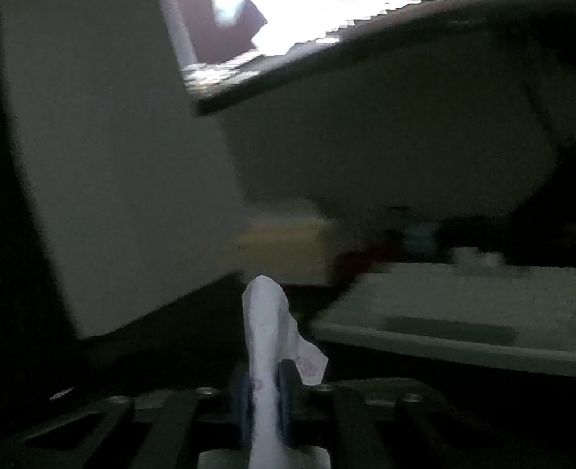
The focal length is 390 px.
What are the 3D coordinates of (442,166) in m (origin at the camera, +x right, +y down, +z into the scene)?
(0.221, -0.100, 0.537)

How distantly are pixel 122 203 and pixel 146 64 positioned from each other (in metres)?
0.442

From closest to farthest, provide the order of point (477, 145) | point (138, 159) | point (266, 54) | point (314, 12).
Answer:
point (314, 12) < point (266, 54) < point (477, 145) < point (138, 159)

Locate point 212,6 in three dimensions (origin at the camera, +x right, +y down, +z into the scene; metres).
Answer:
(-0.075, -0.247, 0.375)

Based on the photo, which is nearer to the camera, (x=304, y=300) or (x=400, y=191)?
(x=304, y=300)

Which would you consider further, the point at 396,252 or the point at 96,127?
the point at 96,127

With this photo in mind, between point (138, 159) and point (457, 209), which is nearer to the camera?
point (457, 209)

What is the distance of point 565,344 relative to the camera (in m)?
0.232

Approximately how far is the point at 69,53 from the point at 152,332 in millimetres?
1028

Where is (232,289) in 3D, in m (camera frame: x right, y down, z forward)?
(-0.082, 0.082, 0.590)

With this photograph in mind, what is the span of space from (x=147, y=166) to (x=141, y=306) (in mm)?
445

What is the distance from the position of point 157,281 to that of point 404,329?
2.941ft

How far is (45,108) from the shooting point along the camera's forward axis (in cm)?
101.7

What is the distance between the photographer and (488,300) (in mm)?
315

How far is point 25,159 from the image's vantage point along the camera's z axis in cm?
99.9

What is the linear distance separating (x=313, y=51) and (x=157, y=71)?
0.663 meters

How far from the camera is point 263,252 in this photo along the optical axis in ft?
1.826

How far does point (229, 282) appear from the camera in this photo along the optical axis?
2.054 feet

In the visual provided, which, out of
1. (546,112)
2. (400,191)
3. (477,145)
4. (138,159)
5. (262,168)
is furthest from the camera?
(138,159)

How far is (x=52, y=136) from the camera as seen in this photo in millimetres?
1031

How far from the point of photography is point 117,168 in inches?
43.08

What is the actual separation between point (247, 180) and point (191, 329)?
386 mm

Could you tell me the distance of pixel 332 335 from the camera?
366mm
